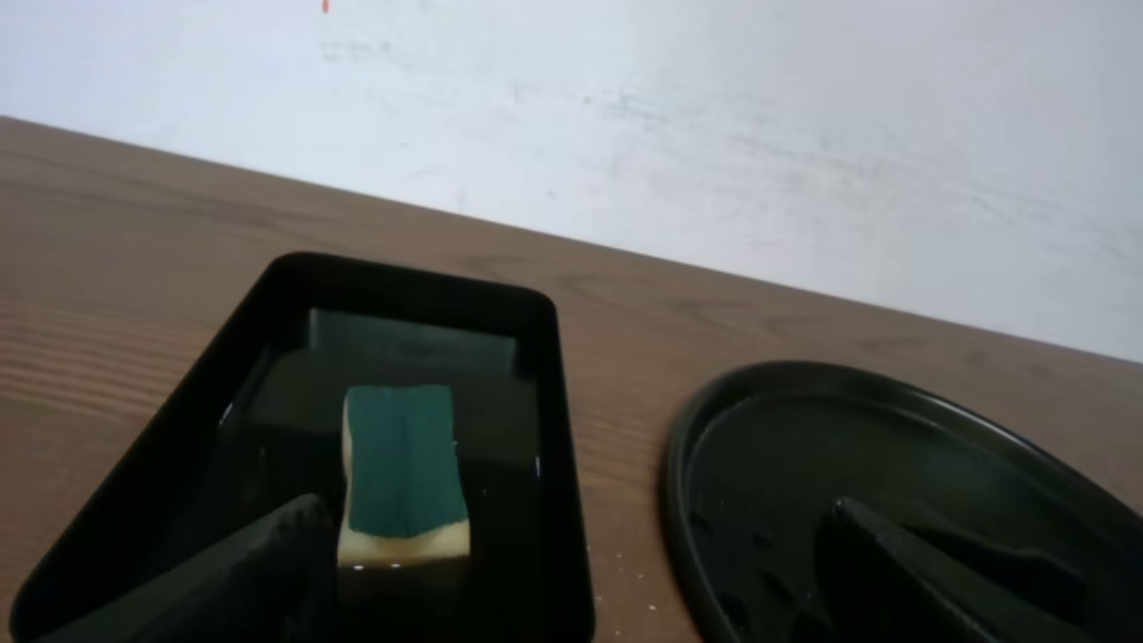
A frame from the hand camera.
- the sponge @ (406, 511), width
- about 4.8 centimetres
- how long is the sponge @ (406, 511)
- about 8.8 centimetres
- What's the depth to the sponge @ (406, 511)?
- about 24.8 centimetres
